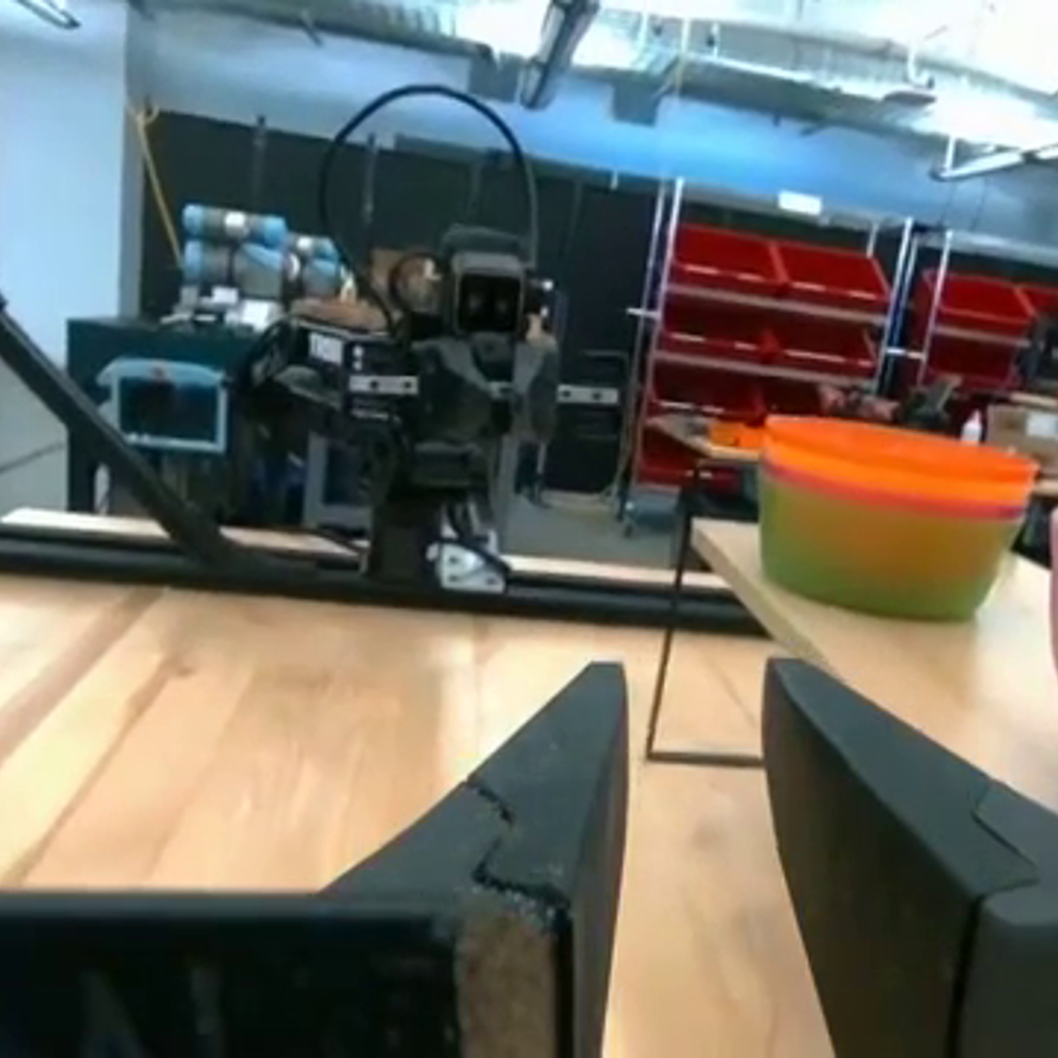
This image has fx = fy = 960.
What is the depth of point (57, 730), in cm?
49.8
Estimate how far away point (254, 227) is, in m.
2.68
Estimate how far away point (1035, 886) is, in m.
0.06
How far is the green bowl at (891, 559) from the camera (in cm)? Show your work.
True size ≈ 10.1 cm
Edge pixels: (758, 532), (998, 574)
Apparent size = √((998 − 758)² + (574 − 532)²) = 244 px
Depth = focal length × true size / apparent size = 960 × 10.1 / 244 = 39.7 cm
